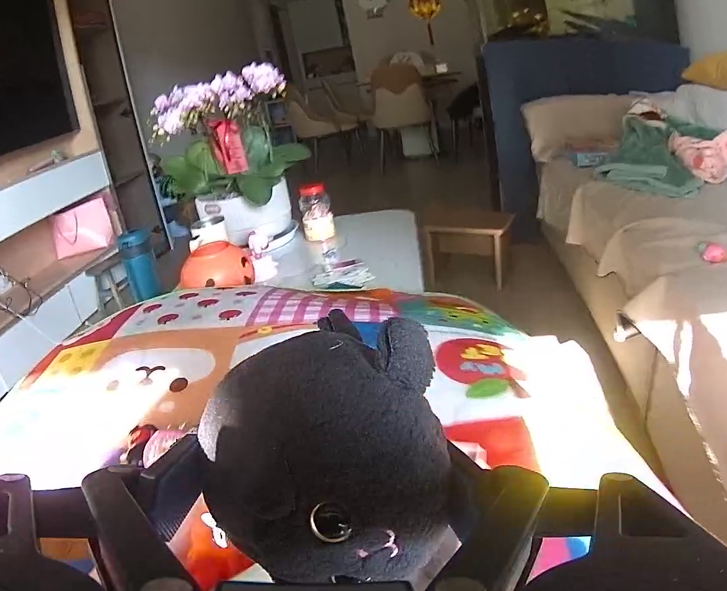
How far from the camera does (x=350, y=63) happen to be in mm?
5387

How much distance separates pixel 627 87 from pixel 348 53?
434.0cm

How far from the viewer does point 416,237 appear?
121.9cm

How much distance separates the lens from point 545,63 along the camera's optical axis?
1.795 m

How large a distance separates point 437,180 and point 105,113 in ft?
7.230

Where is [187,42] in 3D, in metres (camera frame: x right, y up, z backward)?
(-1.365, 2.074, -3.472)

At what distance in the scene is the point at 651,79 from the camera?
167.9 centimetres

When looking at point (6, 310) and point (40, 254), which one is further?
point (40, 254)

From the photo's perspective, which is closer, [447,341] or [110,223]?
[447,341]

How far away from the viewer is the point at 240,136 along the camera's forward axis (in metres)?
1.212

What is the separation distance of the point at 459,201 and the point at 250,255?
6.871 feet

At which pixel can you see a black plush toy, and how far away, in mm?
[327,449], 103 mm

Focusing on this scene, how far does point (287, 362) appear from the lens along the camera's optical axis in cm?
11.6

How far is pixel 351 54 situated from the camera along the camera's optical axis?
5254 millimetres

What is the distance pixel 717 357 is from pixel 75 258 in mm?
2537

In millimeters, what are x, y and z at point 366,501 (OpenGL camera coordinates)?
(1, -44, -101)

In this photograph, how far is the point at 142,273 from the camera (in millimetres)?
860

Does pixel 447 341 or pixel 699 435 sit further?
pixel 699 435
